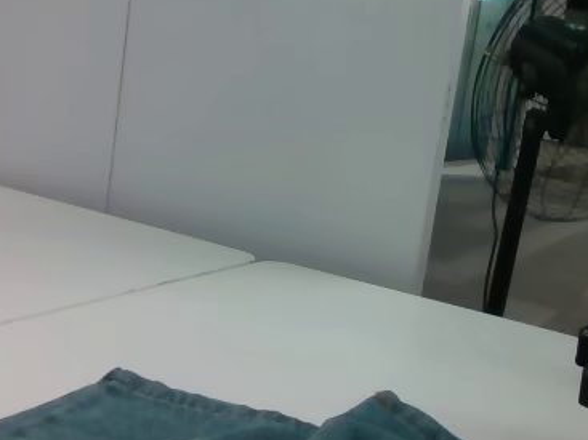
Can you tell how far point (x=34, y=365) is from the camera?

61.6 cm

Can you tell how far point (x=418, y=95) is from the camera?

97.6 cm

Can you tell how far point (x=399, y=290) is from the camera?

100.9 cm

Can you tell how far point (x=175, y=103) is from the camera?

108.0 cm

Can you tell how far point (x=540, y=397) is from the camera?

68.7 cm

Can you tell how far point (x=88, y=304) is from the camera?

75.5 cm

